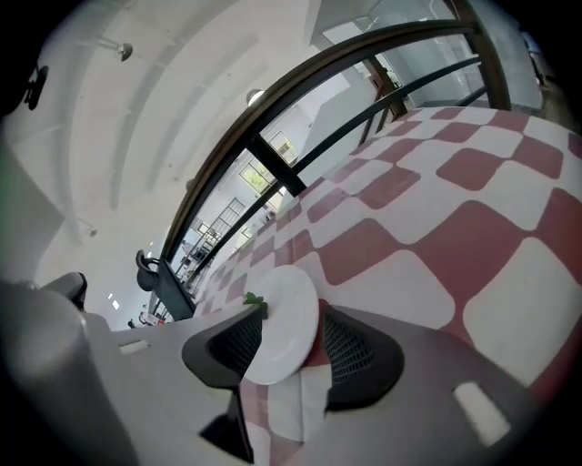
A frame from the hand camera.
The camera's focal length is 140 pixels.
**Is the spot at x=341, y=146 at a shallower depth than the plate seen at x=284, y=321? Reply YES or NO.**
NO.

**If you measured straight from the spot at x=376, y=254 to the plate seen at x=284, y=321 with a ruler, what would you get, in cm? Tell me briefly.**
The straight-line distance between the spot at x=376, y=254 and the plate seen at x=284, y=321 is 12.1 centimeters.

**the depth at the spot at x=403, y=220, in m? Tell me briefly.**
Relative to the camera, the spot at x=403, y=220 sits at a depth of 0.117 meters.

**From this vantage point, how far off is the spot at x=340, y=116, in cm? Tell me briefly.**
The camera is separated from the spot at x=340, y=116 by 132.5 centimeters.

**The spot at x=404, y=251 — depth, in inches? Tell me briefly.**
From the viewpoint of this photo, the spot at x=404, y=251 is 4.0 inches away.

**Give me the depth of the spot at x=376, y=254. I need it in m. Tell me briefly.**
In this image, the depth of the spot at x=376, y=254 is roughly 0.121 meters.

